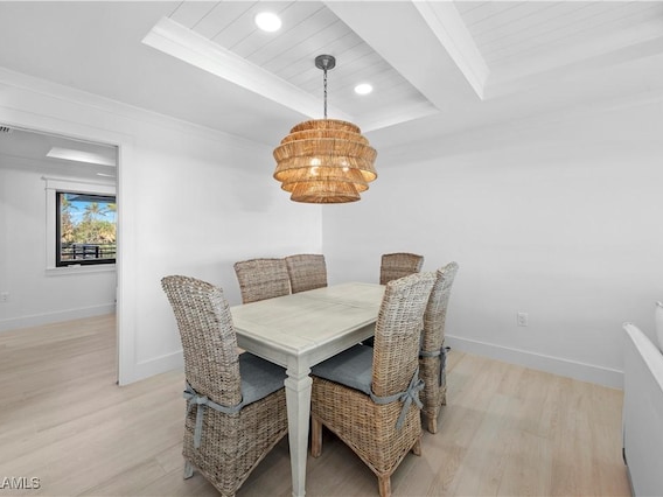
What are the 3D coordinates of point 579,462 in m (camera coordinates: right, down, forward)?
(1.37, 1.18, 1.75)

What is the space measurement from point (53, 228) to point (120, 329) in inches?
120

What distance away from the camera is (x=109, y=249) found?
518 centimetres

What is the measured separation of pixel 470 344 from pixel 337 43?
297 centimetres

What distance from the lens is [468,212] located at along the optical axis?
329 cm

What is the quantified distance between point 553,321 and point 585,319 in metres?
0.23

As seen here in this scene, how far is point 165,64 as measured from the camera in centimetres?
203

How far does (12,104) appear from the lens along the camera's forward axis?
2.16 metres

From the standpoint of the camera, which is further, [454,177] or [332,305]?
[454,177]

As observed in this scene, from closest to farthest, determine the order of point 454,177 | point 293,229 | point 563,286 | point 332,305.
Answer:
point 332,305
point 563,286
point 454,177
point 293,229

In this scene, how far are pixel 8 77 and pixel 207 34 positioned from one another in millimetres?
1390

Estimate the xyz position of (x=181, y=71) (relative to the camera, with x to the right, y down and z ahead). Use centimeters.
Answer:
(-99, -117, 211)

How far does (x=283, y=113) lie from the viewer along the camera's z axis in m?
2.80

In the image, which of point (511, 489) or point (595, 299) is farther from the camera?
point (595, 299)

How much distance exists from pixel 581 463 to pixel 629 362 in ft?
2.13

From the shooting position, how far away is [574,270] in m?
2.73

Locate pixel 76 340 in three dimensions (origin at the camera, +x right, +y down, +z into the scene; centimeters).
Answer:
(-305, 110, 383)

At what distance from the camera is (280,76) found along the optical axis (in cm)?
249

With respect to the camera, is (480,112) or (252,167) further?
(252,167)

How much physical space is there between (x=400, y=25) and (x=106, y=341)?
4355 millimetres

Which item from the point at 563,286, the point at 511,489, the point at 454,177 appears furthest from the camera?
the point at 454,177

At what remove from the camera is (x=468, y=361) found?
122 inches

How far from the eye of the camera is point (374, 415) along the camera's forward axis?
1526 millimetres
